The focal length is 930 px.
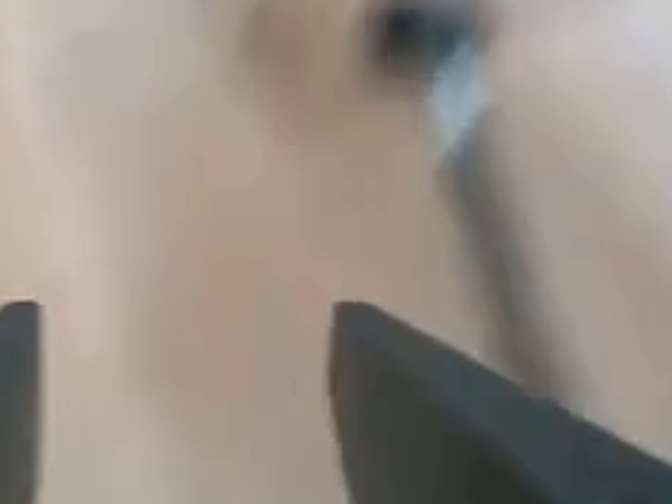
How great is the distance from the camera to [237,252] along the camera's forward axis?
0.185 meters

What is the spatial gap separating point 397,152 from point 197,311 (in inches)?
2.20

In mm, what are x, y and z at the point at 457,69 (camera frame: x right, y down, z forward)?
(26, -41, 216)

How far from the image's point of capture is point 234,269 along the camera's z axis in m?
0.183

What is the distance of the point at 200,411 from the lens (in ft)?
0.535

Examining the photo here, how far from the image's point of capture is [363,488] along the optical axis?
0.331ft

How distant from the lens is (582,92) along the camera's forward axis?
0.690ft

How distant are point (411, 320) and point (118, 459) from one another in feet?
0.190

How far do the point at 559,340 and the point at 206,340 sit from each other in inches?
2.38

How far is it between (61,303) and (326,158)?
6.4 centimetres

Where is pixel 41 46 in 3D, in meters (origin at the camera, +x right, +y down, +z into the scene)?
(-0.076, -0.053, 0.228)

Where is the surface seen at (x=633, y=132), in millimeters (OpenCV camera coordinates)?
(57, -24, 203)

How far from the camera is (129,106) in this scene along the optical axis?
21.3 centimetres

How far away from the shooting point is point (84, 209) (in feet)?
0.632

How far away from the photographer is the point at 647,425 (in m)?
0.163

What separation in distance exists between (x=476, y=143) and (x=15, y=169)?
0.100 metres

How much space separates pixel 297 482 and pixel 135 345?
1.55 inches

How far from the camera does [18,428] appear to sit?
3.21 inches
